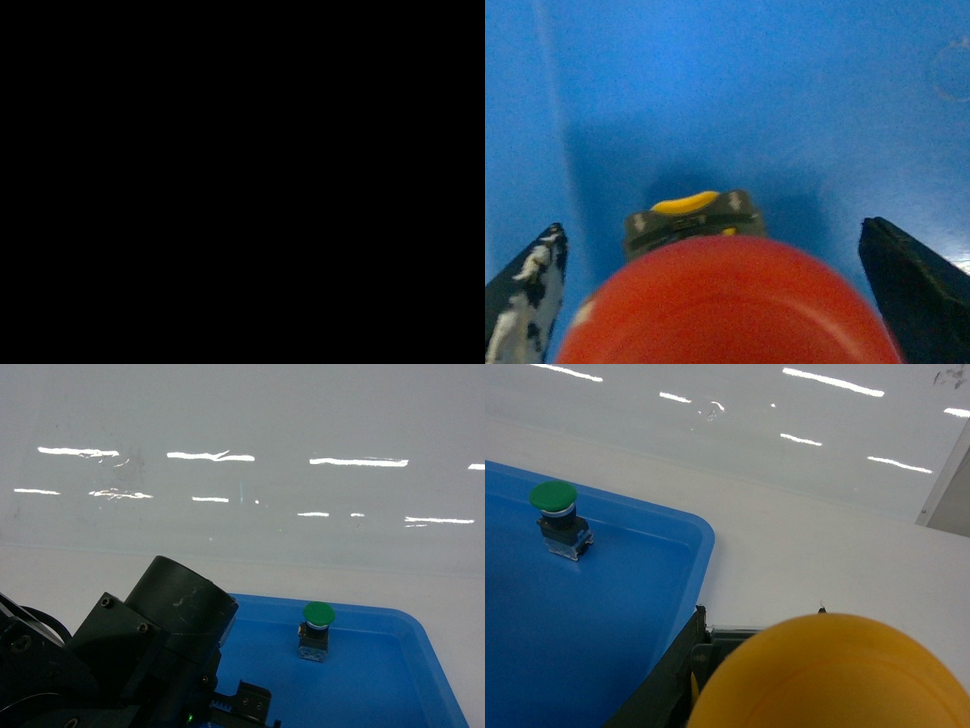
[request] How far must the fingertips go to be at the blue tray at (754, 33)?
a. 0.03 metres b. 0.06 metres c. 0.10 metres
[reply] b
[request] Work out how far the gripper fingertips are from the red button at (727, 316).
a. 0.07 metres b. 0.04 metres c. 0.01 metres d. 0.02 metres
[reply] b
